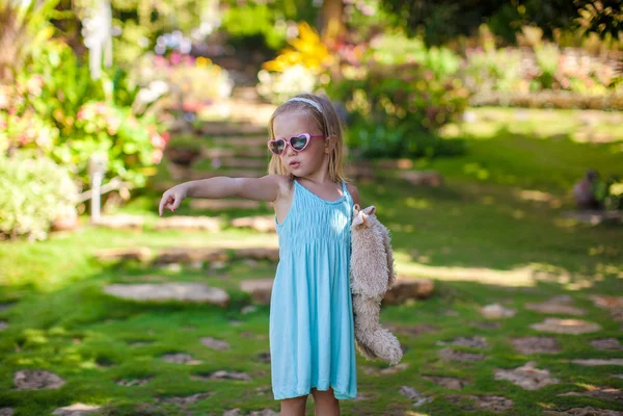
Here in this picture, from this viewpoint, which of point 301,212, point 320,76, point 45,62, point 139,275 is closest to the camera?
point 301,212

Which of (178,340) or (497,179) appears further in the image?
(497,179)

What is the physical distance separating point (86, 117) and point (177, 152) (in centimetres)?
242

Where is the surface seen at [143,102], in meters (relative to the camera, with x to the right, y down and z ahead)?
(-2.23, -1.40, 9.27)

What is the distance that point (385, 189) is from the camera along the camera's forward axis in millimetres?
10641

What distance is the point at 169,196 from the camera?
2.39m

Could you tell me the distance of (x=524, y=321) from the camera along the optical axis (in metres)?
4.71

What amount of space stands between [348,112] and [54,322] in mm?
10237

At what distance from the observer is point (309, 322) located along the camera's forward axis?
101 inches

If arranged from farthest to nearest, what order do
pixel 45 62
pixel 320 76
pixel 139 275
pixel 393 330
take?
pixel 320 76, pixel 45 62, pixel 139 275, pixel 393 330

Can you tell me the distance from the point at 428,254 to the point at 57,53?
16.0ft

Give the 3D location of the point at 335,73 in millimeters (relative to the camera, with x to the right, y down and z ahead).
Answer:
(552, -3044, 15750)

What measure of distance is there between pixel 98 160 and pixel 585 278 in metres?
5.09

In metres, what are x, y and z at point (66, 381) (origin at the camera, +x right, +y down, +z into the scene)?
(-1.27, 0.90, 3.61)

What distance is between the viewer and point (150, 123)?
8.04 metres

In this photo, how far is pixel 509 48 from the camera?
19.5 m

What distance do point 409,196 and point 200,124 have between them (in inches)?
159

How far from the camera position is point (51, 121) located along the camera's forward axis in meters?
7.51

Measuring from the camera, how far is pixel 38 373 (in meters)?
3.71

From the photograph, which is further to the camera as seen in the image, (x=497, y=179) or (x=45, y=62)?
(x=497, y=179)

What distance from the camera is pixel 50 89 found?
297 inches

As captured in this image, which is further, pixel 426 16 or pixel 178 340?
pixel 426 16

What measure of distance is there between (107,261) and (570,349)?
391 cm
